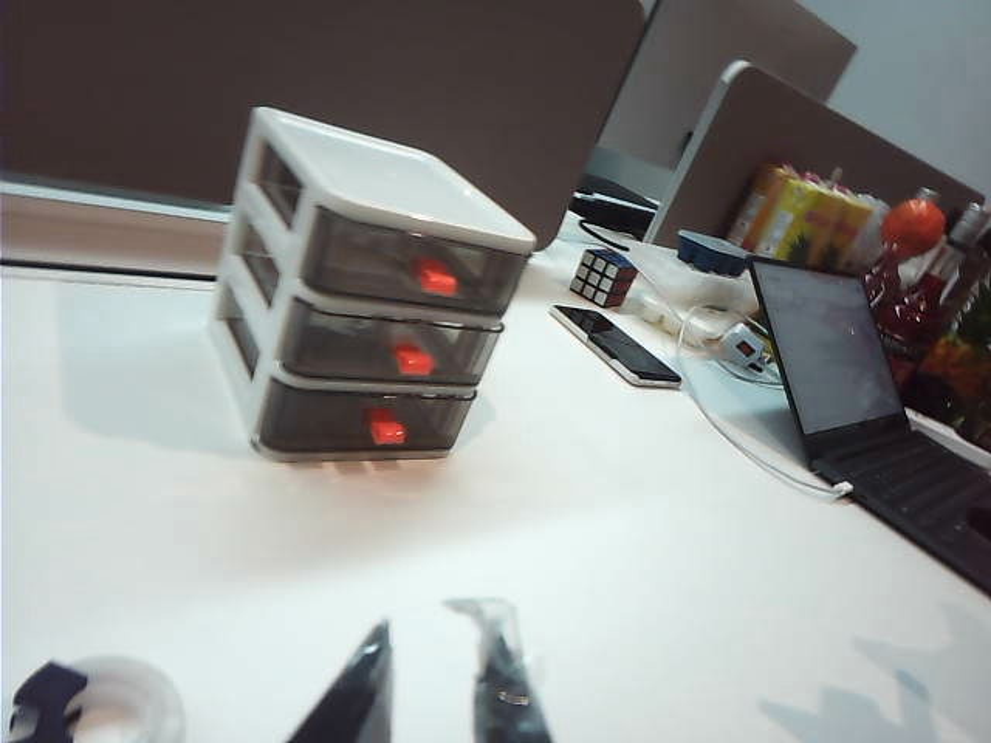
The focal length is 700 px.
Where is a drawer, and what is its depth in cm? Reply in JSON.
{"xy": [373, 288], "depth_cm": 38.3}
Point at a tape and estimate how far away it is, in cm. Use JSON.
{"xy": [93, 705], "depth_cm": 24.8}
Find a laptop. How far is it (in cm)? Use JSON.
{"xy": [844, 364], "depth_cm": 80.5}
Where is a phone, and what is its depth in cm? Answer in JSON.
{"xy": [618, 345], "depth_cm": 78.6}
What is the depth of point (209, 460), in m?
0.390
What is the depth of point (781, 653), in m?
0.422
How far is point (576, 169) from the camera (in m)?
0.873
